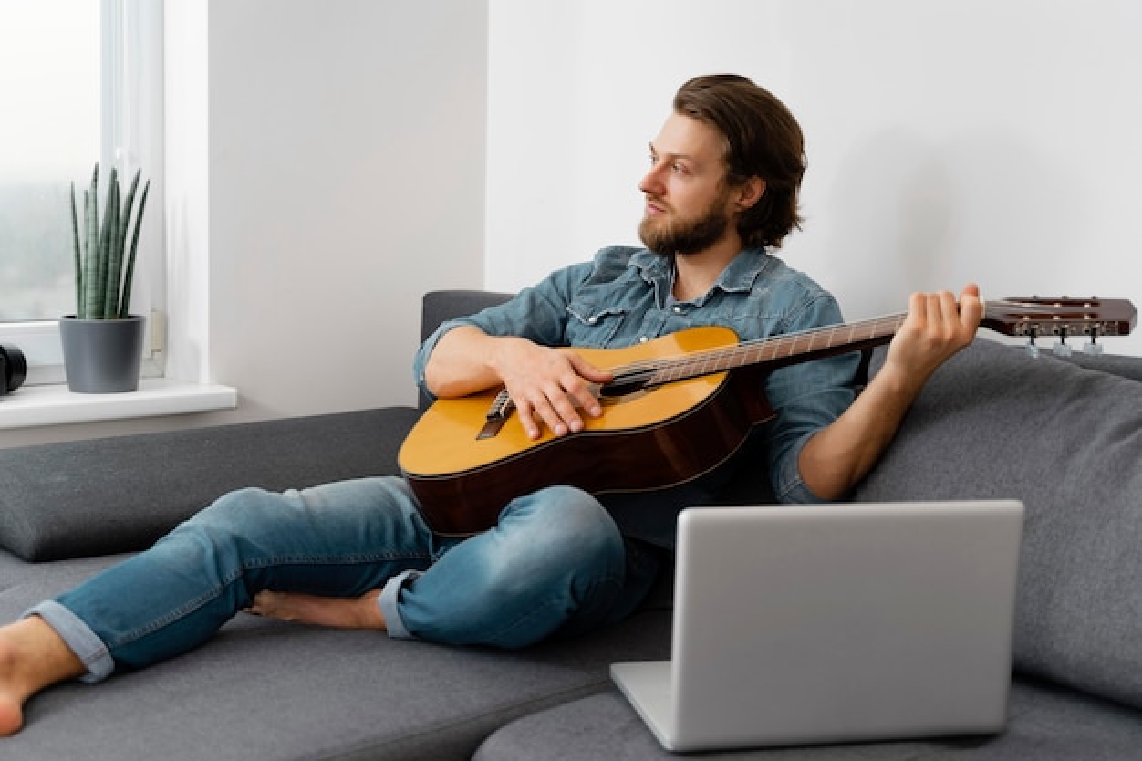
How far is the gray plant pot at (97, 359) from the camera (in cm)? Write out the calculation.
Endpoints: (62, 349), (143, 349)
Physical span ≈ 17.0 cm
Span in pixels = 143 - 62 = 81 px
Focal length ≈ 1520 px
Distance from the camera = focal length * physical span / span in pixels = 1520 * 17.0 / 81 = 319.0 cm
